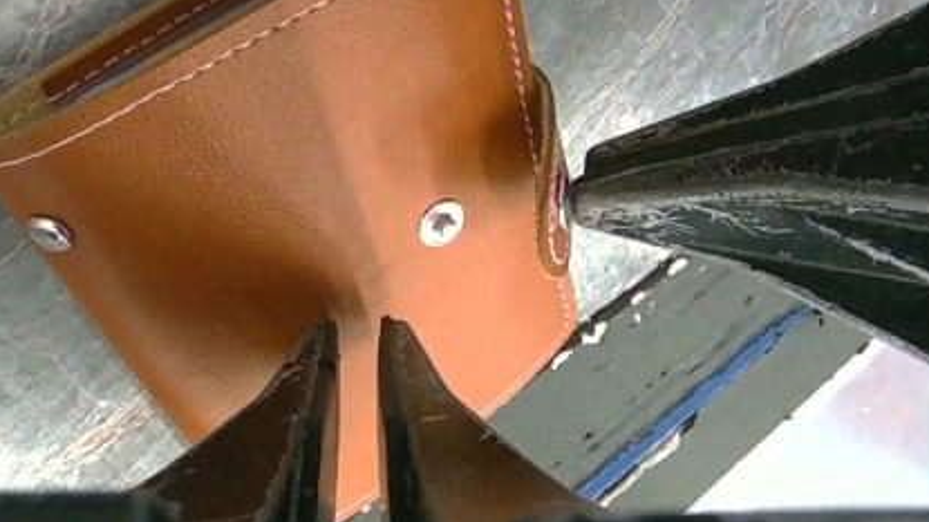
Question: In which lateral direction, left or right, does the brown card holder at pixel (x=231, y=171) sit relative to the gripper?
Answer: The answer is left.

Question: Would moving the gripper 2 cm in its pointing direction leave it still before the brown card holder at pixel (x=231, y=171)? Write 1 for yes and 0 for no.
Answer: 0

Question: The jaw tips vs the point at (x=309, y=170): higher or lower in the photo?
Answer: The jaw tips are lower in the photo.

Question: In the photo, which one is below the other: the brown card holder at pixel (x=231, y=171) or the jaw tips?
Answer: In the photo, the jaw tips are below the brown card holder at pixel (x=231, y=171).

